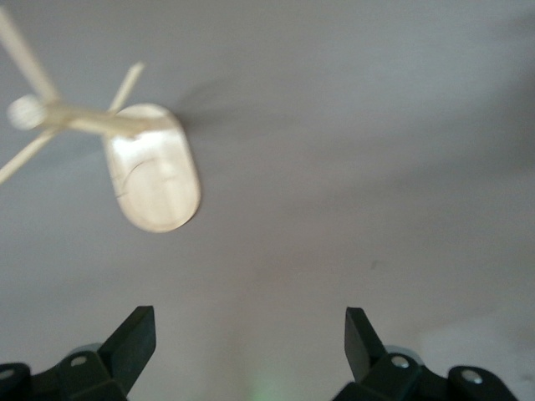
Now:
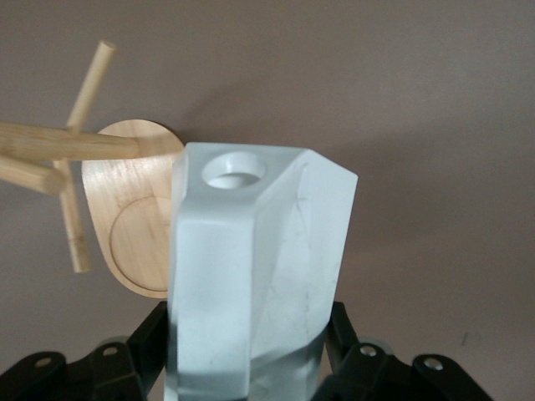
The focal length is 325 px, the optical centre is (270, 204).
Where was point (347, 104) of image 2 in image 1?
[291, 97]
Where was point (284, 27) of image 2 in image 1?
[247, 42]
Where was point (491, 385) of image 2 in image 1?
[393, 297]
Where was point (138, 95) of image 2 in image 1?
[143, 88]
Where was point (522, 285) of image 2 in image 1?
[413, 227]
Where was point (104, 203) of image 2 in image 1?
[119, 164]
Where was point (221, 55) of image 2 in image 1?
[202, 61]
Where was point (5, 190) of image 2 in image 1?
[48, 154]
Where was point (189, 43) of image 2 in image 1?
[179, 51]
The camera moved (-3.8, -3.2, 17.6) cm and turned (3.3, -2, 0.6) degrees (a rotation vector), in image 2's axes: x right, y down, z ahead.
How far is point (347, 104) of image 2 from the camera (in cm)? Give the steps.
Match in image 1: (291, 97)
Lens distortion: small
Without the rotation = (291, 97) rotated by (-3.3, 2, -0.6) degrees = (301, 117)
Shift in x = 301 - 347 = -46 px
Pixels from centre = 301 - 270 = 31 px
Depth = (focal length × move right - pixels from centre × move ahead) / shift = (325 × (-3.8) - 31 × 17.6) / (-46) = (-1235 - 545.6) / (-46) = -1780.6 / (-46) = 38.7 cm
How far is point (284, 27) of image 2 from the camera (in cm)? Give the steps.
Match in image 1: (247, 42)
Lens distortion: small
Without the rotation = (247, 42) rotated by (-3.3, 2, -0.6) degrees = (257, 65)
Shift in y = 65 - 27 = 38 px
Pixels from centre = 65 - 204 = -139 px
Depth = (focal length × move down - pixels from centre × move ahead) / shift = (325 × (-3.2) - (-139) × 17.6) / 38 = (-1040 - (-2446.4)) / 38 = 1406.4 / 38 = 37.0 cm
